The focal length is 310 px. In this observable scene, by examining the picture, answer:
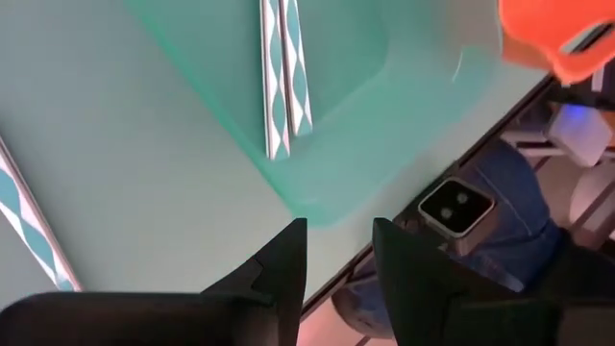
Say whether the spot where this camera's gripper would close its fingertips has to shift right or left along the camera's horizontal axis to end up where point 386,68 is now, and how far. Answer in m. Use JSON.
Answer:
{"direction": "right", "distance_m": 0.042}

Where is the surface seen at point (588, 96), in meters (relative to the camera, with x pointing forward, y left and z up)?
(0.507, -0.458, 0.131)

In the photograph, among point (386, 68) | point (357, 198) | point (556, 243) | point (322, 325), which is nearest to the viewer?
point (386, 68)

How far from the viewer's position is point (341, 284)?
0.28 metres

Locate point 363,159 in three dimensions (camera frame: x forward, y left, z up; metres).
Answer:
(0.233, -0.040, 0.013)

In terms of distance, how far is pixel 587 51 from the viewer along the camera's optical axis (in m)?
0.18

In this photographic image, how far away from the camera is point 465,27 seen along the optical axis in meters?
0.19

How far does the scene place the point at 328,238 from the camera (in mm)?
252

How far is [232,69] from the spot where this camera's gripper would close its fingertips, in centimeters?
10.9

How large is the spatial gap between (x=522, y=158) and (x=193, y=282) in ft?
1.82

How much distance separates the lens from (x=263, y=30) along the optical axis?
15.9 centimetres

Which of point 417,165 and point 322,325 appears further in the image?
point 322,325

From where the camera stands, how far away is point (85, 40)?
0.13 meters

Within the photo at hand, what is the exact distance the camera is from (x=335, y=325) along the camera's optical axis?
0.30 meters

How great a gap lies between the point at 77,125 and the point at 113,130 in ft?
0.05

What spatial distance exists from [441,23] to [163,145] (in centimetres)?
18.8

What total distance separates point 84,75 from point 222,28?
0.220ft

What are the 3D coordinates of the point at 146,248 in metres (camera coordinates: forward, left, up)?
(0.181, 0.096, -0.042)

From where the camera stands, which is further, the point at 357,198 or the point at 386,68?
the point at 357,198

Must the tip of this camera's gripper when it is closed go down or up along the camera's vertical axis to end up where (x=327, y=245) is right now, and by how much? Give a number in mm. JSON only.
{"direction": "down", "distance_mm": 38}

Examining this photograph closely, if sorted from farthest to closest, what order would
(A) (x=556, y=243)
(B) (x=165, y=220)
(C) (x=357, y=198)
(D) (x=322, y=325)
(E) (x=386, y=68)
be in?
(A) (x=556, y=243) → (D) (x=322, y=325) → (C) (x=357, y=198) → (E) (x=386, y=68) → (B) (x=165, y=220)

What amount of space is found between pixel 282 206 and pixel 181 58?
111mm

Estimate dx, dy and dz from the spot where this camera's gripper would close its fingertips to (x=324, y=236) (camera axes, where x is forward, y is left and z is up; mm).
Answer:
(140, -1, -30)

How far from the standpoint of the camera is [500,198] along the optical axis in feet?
1.61

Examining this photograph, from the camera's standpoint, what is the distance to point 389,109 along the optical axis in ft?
0.74

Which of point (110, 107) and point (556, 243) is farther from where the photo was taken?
point (556, 243)
